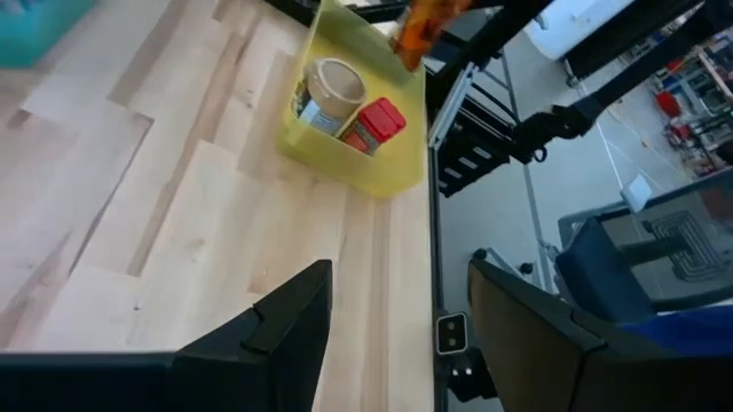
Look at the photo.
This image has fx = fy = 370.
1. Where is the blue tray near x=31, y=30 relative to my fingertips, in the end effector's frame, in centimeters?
Go 28 centimeters to the left, 9 centimeters up and 23 centimeters forward.
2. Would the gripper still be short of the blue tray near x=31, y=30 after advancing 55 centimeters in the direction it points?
nope
